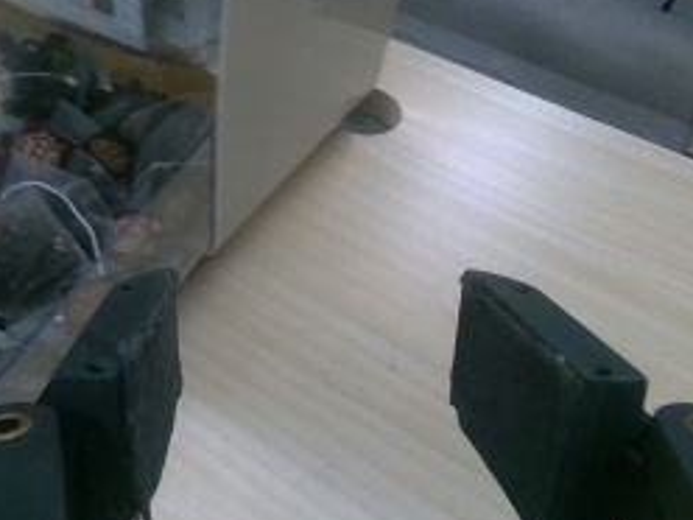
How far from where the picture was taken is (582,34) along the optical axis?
6.018 ft

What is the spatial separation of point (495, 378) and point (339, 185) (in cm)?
22.8

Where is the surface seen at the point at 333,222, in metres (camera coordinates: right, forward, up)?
(-0.007, 0.296, 0.018)

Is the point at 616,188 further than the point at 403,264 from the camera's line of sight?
Yes

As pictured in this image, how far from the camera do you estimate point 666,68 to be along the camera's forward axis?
1.784 meters

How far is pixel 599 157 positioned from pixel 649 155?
0.032m

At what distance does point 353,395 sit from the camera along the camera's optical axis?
0.238 metres

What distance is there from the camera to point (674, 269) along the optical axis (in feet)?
1.035

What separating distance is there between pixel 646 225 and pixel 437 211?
0.109 metres

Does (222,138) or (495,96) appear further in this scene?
(495,96)

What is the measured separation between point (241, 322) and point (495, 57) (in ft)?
5.311

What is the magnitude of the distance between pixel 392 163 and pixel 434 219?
0.140 ft

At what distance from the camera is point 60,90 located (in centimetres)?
22.1

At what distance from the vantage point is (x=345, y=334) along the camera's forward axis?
256 mm

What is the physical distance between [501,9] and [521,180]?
5.606ft

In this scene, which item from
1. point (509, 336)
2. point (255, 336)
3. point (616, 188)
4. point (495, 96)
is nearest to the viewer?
point (509, 336)

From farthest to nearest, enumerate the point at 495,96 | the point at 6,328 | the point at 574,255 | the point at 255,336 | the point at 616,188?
the point at 495,96, the point at 616,188, the point at 574,255, the point at 255,336, the point at 6,328

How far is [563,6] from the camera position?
1.918 meters

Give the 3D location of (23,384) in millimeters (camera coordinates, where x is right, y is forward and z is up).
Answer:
(-90, 158, -35)

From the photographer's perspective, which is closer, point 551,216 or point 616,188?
point 551,216

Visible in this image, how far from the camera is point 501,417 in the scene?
0.298 feet

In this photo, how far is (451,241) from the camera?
30.1cm

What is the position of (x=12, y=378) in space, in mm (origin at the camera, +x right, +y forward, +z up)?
(-90, 153, -32)
